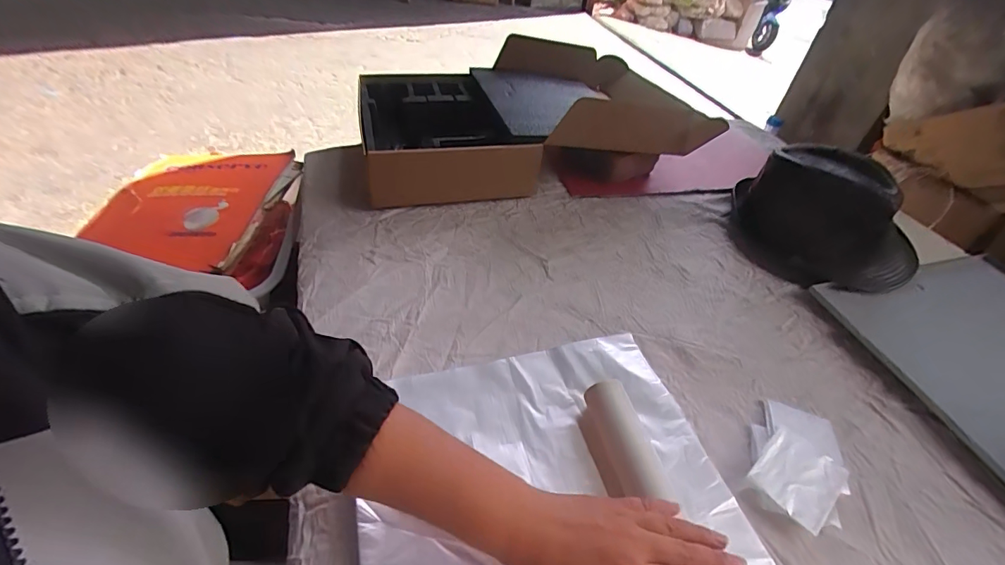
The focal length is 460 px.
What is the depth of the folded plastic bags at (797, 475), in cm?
43.9
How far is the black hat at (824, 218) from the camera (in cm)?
66.8
